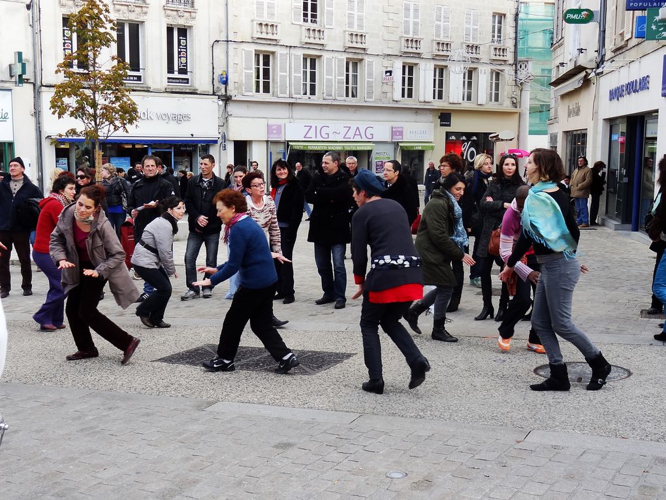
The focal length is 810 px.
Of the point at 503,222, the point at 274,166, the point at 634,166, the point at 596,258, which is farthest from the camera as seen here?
the point at 634,166

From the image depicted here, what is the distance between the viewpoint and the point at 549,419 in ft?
17.7

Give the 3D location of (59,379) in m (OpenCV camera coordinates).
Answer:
(-2.31, 1.09, 6.87)

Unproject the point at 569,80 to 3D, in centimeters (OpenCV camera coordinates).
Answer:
(747, -536, 2564)

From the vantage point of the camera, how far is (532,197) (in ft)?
19.7

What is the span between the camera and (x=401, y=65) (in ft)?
135

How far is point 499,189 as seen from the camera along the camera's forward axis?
905cm

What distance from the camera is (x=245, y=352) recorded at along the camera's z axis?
7.62 meters

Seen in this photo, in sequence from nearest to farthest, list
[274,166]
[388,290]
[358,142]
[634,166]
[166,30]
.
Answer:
1. [388,290]
2. [274,166]
3. [634,166]
4. [166,30]
5. [358,142]

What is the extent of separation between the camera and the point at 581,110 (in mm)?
23828

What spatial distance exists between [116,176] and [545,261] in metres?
9.35

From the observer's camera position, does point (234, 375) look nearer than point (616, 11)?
Yes

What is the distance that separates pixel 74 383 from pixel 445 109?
3820 cm

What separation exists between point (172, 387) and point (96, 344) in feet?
6.60

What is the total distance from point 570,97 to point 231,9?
653 inches

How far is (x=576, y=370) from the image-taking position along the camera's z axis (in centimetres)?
670

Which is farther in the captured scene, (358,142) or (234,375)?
(358,142)

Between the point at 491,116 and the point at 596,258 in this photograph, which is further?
the point at 491,116

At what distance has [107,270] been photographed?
7148 millimetres

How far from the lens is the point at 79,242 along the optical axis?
7258mm

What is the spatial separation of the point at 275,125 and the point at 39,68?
35.8ft

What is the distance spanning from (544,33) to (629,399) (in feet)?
163

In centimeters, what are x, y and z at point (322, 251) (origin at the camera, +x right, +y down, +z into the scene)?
(-12, 2, 1000)
